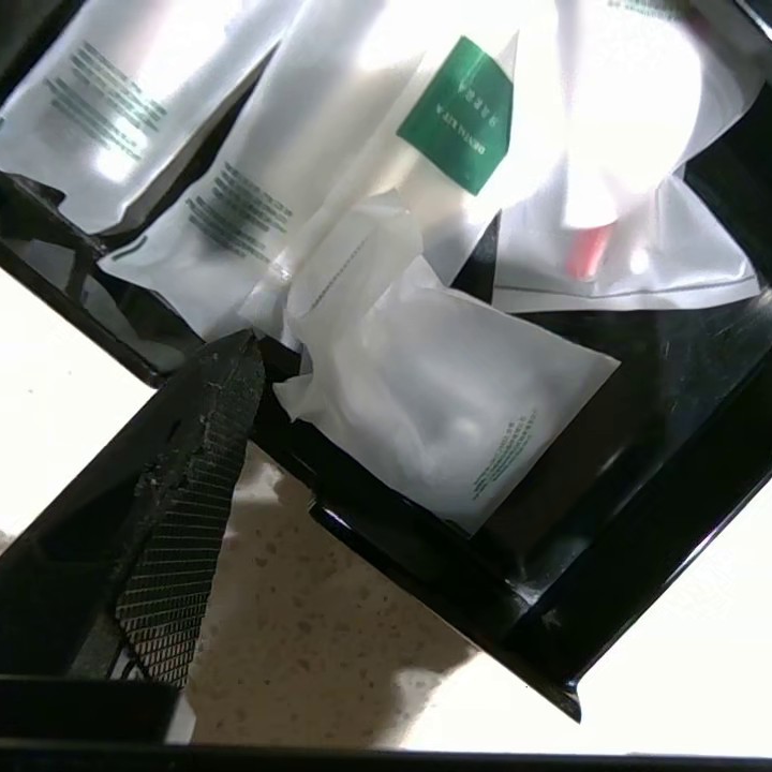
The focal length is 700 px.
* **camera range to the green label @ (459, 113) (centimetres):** 17.3
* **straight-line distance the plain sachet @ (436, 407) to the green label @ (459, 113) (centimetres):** 7.4
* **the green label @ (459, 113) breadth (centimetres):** 2.5
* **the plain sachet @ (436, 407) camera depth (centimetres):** 17.7
